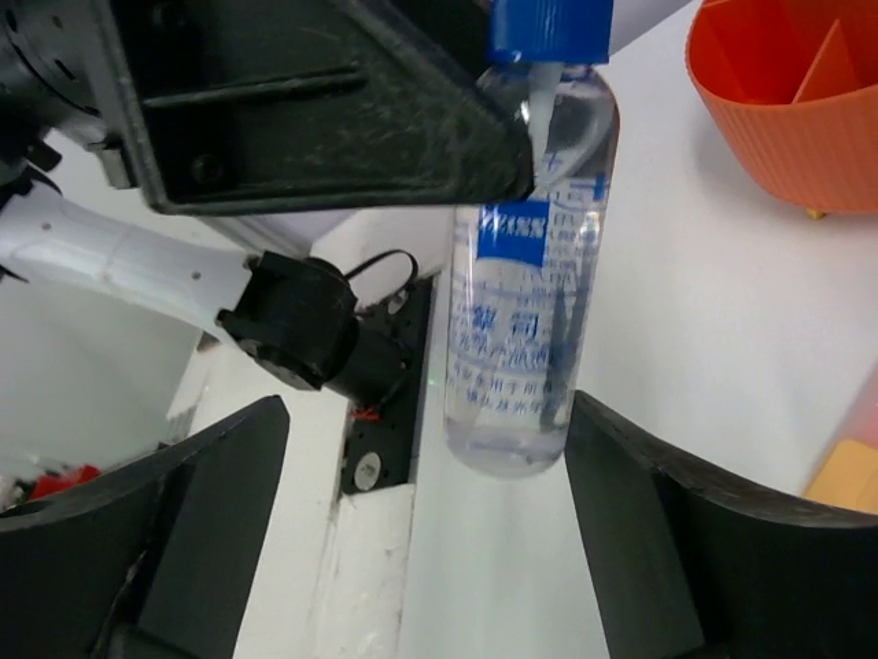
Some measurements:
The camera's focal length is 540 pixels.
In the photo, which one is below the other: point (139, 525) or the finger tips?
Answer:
Point (139, 525) appears below the finger tips in the photo.
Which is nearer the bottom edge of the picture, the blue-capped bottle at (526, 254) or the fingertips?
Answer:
The fingertips are nearer the bottom of the picture than the blue-capped bottle at (526, 254).
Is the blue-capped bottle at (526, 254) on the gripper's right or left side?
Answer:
Should be right.
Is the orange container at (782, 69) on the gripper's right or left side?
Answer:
Should be right.
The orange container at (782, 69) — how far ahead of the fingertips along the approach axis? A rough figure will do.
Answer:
Roughly 8 inches ahead of the tips.
